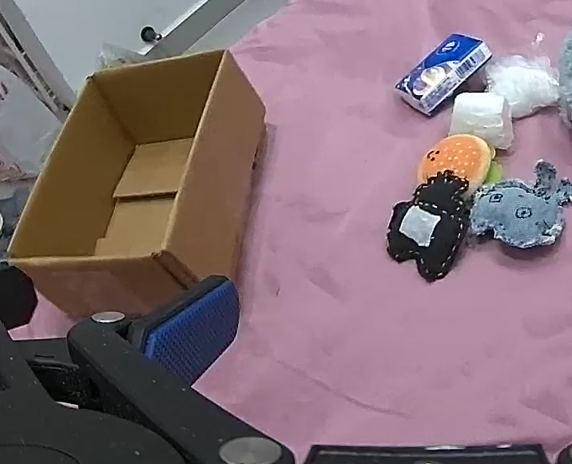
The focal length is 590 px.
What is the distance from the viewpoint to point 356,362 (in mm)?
361

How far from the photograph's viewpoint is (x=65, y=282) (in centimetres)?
41.2

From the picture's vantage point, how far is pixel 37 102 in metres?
1.400

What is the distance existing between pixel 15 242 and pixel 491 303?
1.114 ft

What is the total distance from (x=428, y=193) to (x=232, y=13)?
1.407 m

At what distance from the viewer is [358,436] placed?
0.330 meters

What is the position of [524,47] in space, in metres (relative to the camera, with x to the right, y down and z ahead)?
(0.196, -0.152, 0.450)

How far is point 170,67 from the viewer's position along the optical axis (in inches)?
19.02

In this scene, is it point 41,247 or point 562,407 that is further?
point 41,247

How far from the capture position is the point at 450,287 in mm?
359

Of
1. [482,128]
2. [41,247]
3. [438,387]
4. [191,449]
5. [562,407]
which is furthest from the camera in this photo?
[41,247]

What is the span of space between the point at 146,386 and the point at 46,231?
0.416 metres

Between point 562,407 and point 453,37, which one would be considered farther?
point 453,37

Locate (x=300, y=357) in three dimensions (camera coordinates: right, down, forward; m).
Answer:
(0.007, 0.081, 0.381)

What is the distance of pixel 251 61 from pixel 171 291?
0.299 m

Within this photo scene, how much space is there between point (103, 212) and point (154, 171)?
0.200ft

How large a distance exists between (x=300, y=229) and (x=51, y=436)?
38.2 centimetres

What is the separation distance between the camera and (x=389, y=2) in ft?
1.847

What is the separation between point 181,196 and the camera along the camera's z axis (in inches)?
15.03

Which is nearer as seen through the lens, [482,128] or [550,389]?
[550,389]

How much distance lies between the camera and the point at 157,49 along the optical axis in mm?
1523

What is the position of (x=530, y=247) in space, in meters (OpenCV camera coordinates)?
(0.148, 0.012, 0.344)

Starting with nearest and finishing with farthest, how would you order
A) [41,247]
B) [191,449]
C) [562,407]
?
1. [191,449]
2. [562,407]
3. [41,247]
